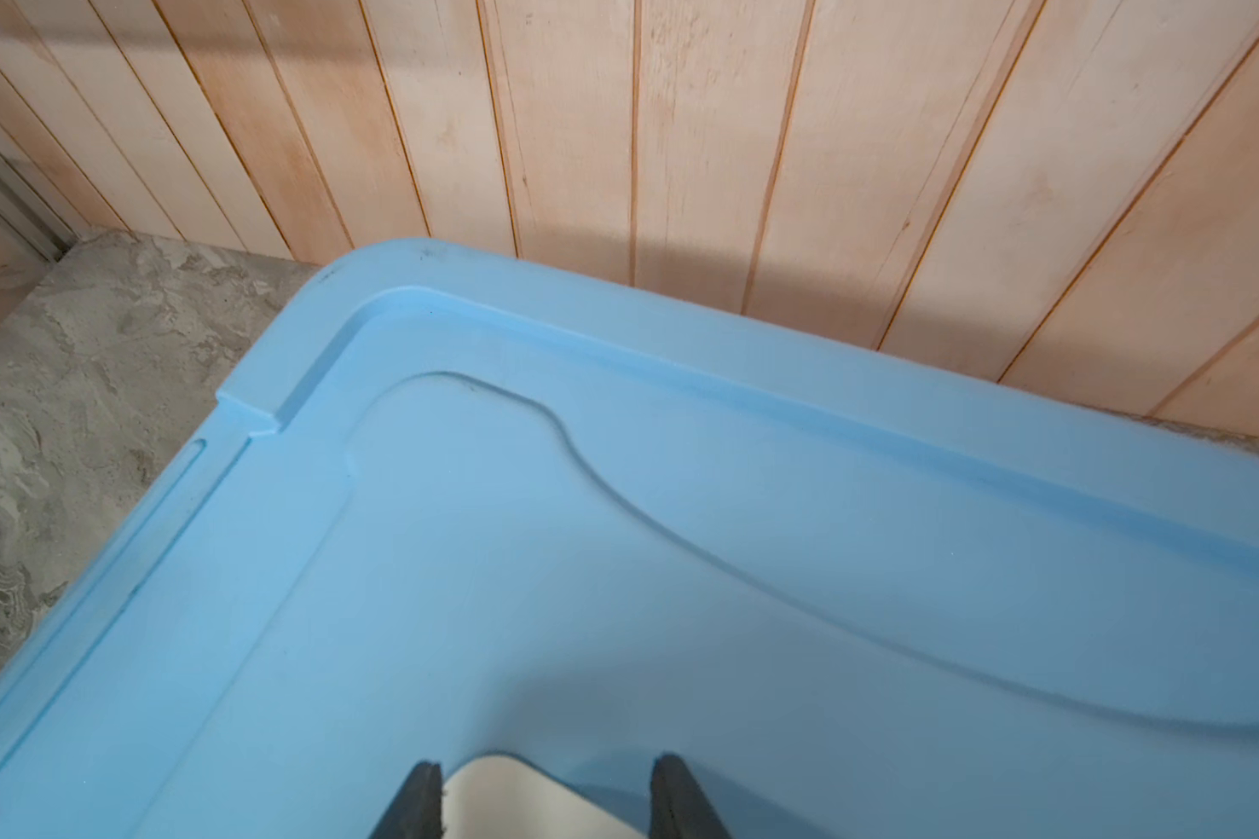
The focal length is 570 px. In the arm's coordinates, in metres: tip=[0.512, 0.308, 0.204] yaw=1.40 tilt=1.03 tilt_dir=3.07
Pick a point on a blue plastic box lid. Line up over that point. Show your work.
Blue plastic box lid: at (1002, 639)
Where the gripper would land: (544, 794)
Gap right in the image ≈ 0.084 m
Gap up in the image ≈ 0.023 m
Image right, in the arm's axes = (cos(yaw), sin(yaw)) = (cos(1.40), sin(1.40)) = (0.170, 0.985)
Image up, in the arm's axes = (-sin(yaw), cos(yaw)) = (-0.985, 0.170)
Move = gap right · image right + gap up · image up = 0.084 · (0.170, 0.985) + 0.023 · (-0.985, 0.170) = (-0.008, 0.087) m
Goal = tip + move = (0.512, 0.308) + (-0.008, 0.087) = (0.504, 0.395) m
Length of the move = √((-0.008)² + 0.087²) = 0.087 m
Already lined up (within 0.02 m)? 0.087 ≥ 0.02, so no
